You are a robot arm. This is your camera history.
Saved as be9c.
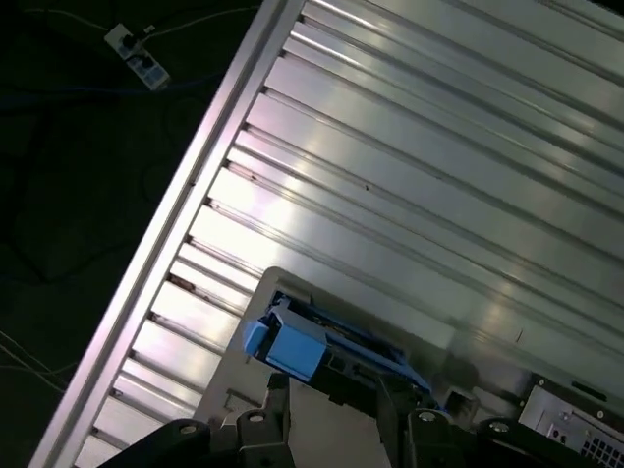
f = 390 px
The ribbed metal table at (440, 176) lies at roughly 37.2 cm from the camera.
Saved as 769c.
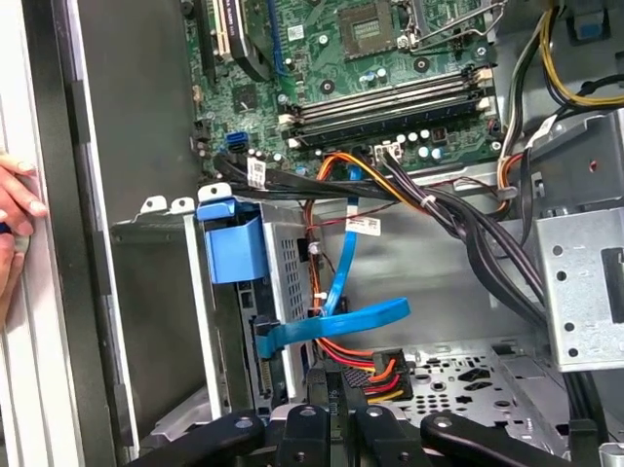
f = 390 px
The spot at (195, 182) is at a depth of 32.6 cm.
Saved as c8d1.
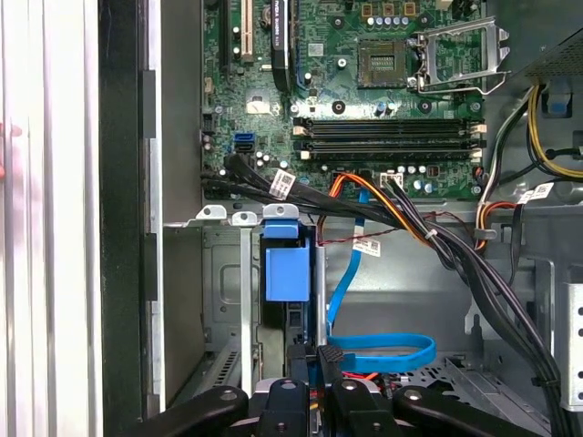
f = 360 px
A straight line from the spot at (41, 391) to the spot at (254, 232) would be 31.6 cm long.
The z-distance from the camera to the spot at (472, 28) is 30.4 cm.
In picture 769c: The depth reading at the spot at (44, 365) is 40.9 cm.
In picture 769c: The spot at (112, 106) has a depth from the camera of 21.9 cm.
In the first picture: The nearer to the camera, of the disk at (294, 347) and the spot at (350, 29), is the disk at (294, 347).
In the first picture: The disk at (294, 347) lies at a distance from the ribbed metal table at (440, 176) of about 24.3 cm.
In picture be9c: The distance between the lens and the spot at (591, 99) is 37.1 cm.
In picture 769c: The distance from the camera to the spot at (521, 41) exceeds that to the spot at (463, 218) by 5.7 cm.
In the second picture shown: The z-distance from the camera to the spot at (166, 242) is 27.8 cm.
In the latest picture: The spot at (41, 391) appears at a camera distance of 34.6 cm.
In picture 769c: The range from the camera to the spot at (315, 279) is 26.4 cm.
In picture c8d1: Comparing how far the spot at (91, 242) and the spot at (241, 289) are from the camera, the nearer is the spot at (241, 289).
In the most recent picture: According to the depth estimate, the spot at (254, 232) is 18.6 cm from the camera.
